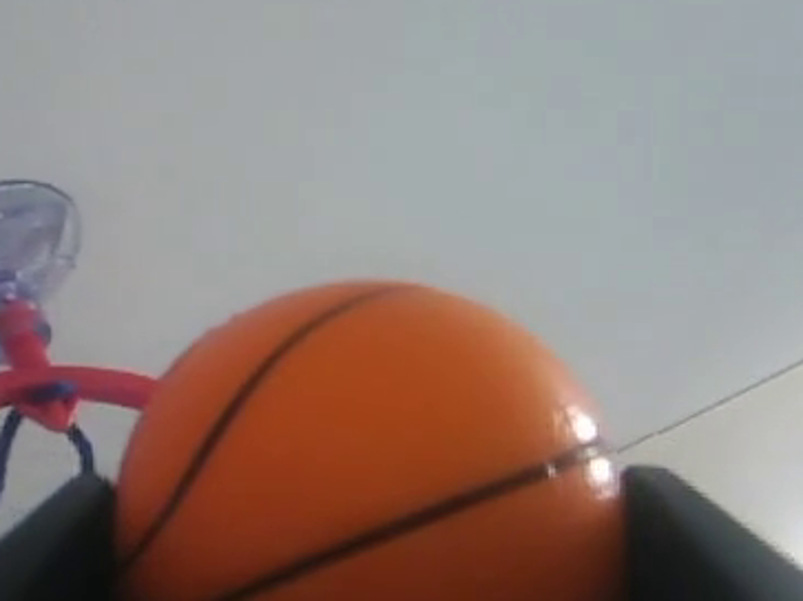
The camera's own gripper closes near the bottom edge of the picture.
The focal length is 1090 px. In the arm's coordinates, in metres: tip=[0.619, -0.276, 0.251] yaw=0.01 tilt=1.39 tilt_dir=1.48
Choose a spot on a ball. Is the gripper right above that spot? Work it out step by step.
Ball: at (370, 560)
Spot straight below the gripper: (380, 598)
Gap right in the picture: about -0.009 m
Gap up in the picture: about -0.012 m (measured in the arm's xy plane; from this camera angle, the point appears above the landing spot)
Picture right, in the arm's axes = (cos(yaw), sin(yaw)) = (cos(0.01), sin(0.01)) = (1.000, 0.010)
Picture up, in the arm's axes = (-sin(yaw), cos(yaw)) = (-0.010, 1.000)
Move = gap right * picture right + gap up * picture up = -0.009 * (1.000, 0.010) + (-0.012) * (-0.010, 1.000) = (-0.009, -0.012) m
Target = tip + move = (0.619, -0.276) + (-0.009, -0.012) = (0.610, -0.288) m
Length of the move = sqrt((-0.009)^2 + (-0.012)^2) = 0.015 m
Lined up (within 0.02 m)? 0.015 < 0.02, so yes
